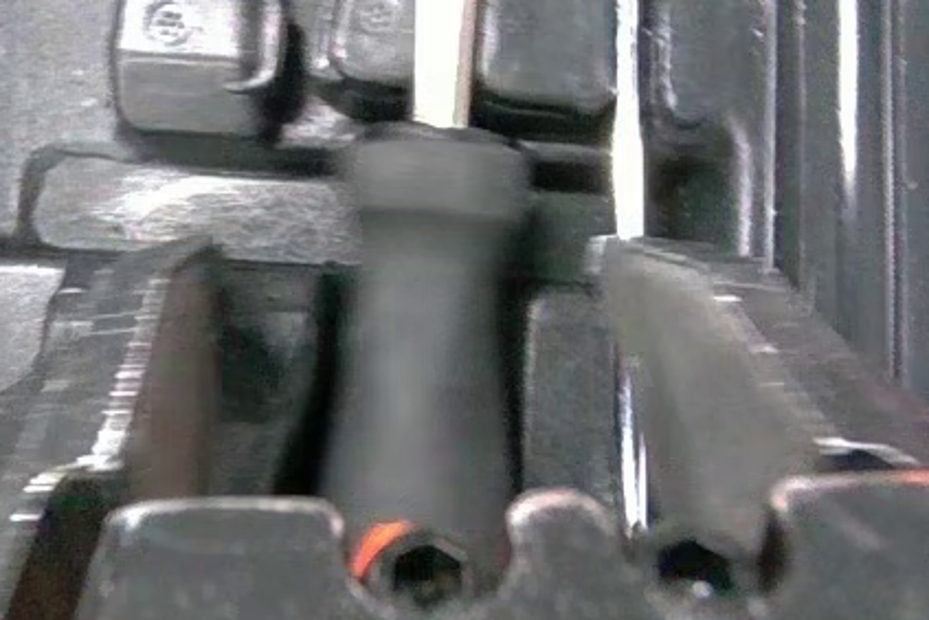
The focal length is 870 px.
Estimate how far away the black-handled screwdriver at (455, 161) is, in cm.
10.6
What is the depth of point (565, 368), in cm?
10.7
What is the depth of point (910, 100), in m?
0.105
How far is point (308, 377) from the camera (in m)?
0.104
